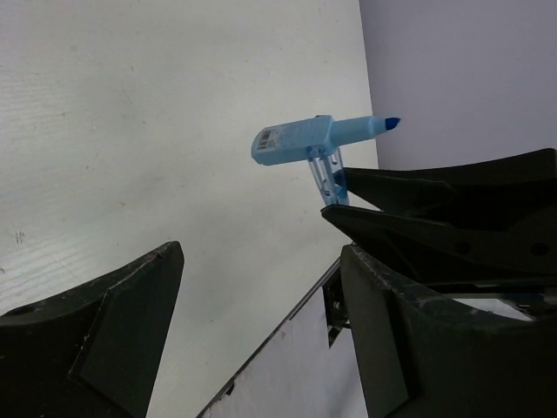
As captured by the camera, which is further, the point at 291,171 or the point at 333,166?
the point at 291,171

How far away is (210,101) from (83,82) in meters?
0.116

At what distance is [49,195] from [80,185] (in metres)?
0.020

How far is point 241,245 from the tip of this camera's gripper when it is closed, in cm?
20.5

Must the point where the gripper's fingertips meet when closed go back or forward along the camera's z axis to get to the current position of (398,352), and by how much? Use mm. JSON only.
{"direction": "back", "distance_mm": 69}

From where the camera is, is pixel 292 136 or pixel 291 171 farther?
pixel 291 171

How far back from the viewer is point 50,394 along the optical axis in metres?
0.067

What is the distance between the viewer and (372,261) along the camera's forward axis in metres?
0.117

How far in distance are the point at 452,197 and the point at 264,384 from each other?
29.2cm

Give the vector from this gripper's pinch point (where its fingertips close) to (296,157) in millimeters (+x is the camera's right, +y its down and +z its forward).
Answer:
(18, -45, 25)

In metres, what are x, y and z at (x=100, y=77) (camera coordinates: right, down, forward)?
(-0.116, -0.090, 0.228)

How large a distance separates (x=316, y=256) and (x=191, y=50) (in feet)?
1.023

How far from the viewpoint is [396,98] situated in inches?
27.98

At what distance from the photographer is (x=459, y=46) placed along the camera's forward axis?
2.047 ft

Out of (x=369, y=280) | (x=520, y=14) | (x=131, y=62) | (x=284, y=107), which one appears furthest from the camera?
(x=520, y=14)

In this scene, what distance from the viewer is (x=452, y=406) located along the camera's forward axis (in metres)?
0.062

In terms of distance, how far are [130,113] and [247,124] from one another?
5.45 inches

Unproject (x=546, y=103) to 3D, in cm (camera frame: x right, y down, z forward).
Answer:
(47.9, -19.0, 59.0)

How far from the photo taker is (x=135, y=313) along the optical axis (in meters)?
0.102

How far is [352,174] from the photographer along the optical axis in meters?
0.216

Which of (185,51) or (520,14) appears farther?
(520,14)

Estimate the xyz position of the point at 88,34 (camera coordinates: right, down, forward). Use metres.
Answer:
(-0.120, -0.116, 0.221)

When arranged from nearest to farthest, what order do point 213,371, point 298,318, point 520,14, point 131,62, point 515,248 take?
1. point 515,248
2. point 131,62
3. point 213,371
4. point 298,318
5. point 520,14

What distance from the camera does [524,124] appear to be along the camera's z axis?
0.616 m

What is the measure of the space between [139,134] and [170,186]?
0.047 meters

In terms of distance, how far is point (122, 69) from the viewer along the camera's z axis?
241 mm

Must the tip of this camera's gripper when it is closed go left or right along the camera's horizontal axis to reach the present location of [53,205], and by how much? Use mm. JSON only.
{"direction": "left", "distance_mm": 127}
